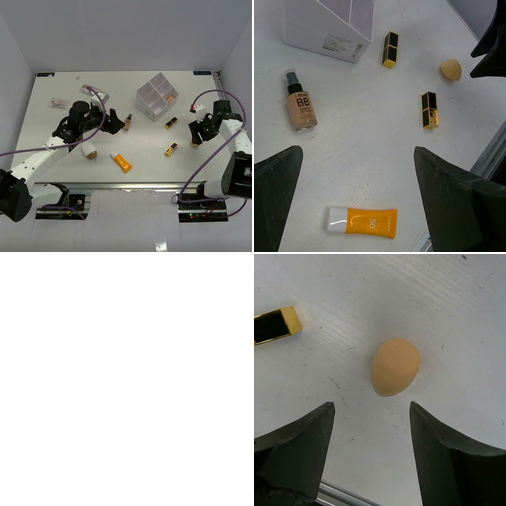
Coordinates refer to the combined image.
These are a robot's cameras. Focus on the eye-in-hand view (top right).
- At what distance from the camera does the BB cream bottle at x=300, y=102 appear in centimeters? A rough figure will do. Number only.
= 30
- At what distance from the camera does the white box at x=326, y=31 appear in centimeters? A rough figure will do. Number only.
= 32
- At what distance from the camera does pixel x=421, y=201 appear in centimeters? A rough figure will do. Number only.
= 38
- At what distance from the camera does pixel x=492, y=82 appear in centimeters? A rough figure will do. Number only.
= 58
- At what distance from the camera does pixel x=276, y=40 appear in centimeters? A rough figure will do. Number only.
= 35
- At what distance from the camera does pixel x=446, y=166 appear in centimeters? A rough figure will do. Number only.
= 10
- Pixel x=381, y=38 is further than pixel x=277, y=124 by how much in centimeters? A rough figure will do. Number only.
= 14
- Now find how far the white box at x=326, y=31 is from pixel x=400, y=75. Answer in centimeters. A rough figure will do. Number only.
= 18
